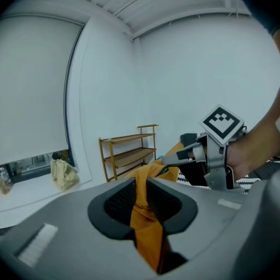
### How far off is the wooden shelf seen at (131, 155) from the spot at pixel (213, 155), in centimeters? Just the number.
92.0

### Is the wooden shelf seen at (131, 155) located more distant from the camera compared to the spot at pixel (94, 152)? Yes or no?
yes

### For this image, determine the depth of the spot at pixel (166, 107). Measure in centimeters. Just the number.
111.7

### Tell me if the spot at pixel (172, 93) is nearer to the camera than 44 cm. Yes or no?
no

